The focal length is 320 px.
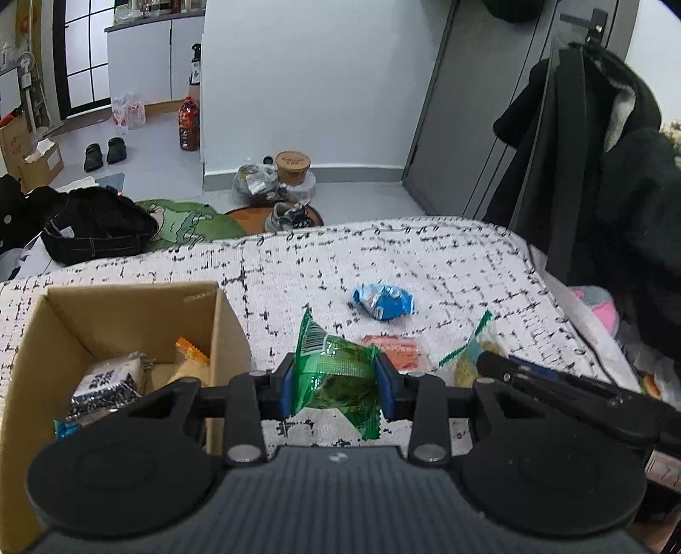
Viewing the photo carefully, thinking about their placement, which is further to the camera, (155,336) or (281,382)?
(155,336)

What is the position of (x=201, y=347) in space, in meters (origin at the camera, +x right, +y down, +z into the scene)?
(-0.106, 0.049, 0.229)

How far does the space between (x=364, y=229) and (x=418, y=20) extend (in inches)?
45.35

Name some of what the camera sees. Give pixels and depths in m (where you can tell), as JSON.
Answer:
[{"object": "green packet", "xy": [336, 375], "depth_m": 0.129}, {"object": "box", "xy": [128, 307], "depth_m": 0.190}, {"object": "orange packet", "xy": [394, 347]}, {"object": "blue packet", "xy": [383, 301], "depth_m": 0.295}]

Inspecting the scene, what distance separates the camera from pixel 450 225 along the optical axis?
42.9 cm

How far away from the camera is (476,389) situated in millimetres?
89

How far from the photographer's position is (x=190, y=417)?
75 mm

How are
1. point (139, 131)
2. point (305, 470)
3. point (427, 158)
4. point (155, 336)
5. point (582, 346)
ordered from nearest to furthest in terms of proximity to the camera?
point (305, 470), point (155, 336), point (582, 346), point (427, 158), point (139, 131)

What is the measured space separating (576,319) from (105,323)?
19.96 inches

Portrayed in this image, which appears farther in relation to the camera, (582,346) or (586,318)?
(586,318)

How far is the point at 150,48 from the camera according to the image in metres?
1.44

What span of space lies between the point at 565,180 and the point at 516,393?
0.37 metres

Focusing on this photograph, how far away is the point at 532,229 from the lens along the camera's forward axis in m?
0.43

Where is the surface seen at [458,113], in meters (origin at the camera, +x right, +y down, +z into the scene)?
(0.481, -0.681, 1.056)

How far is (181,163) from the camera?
4.452 ft

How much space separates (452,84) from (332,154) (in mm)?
620

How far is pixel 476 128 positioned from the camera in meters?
0.99

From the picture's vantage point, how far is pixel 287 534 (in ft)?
0.13
